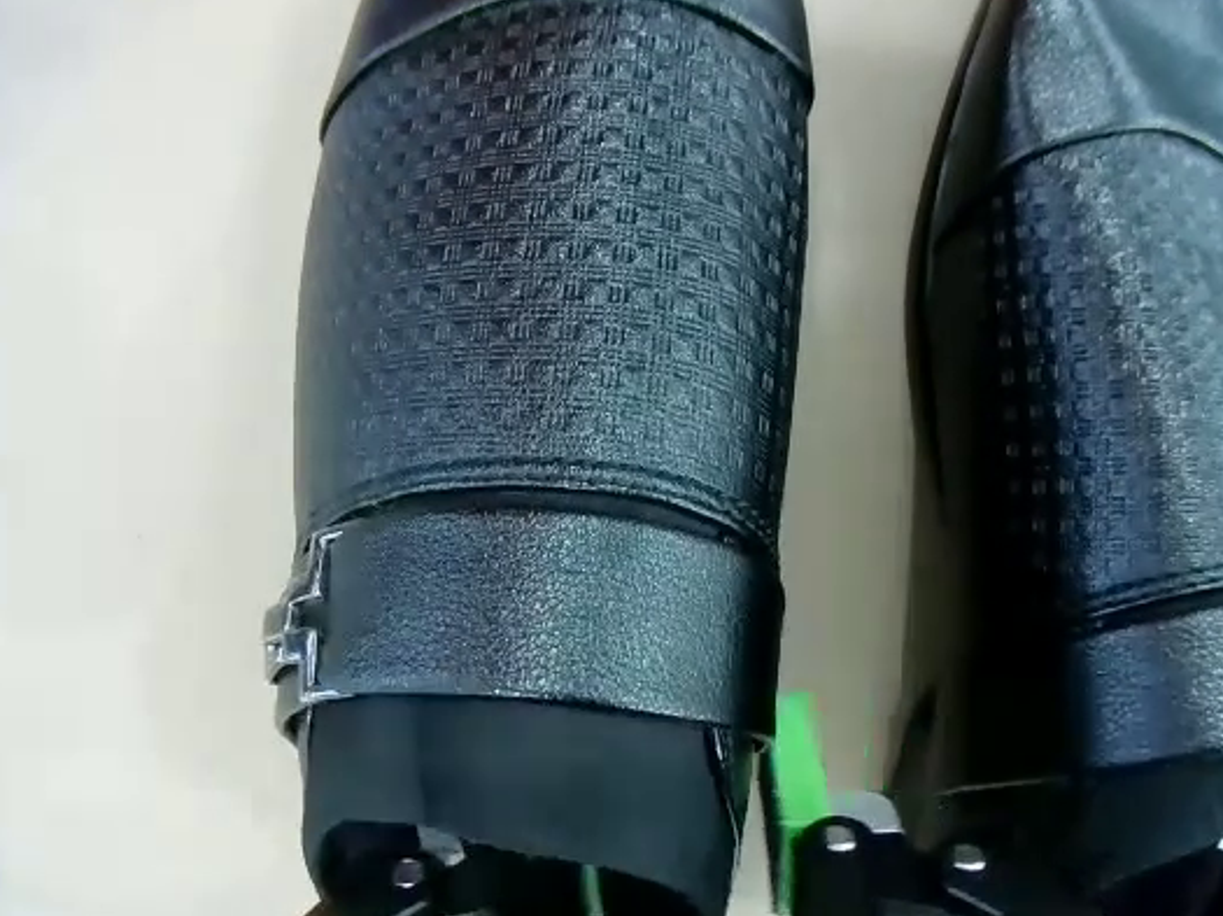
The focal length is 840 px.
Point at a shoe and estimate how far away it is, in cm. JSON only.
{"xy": [525, 625], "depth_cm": 9.0}
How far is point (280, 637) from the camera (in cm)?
9.8
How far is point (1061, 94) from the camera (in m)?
0.123
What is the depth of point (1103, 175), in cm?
12.3
